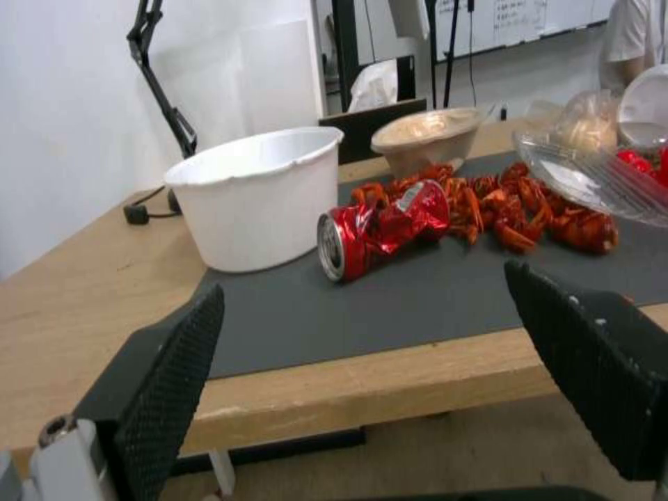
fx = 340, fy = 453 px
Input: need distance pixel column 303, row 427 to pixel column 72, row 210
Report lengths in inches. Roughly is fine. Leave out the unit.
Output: 36
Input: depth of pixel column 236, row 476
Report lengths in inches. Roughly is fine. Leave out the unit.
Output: 45
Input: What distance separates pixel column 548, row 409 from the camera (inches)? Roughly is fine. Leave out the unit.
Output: 46
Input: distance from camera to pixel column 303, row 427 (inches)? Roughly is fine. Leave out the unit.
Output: 9
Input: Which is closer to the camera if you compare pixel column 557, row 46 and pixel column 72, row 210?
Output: pixel column 72, row 210
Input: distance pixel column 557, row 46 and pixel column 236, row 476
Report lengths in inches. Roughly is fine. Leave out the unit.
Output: 118
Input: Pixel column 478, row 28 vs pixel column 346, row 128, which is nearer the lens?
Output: pixel column 346, row 128
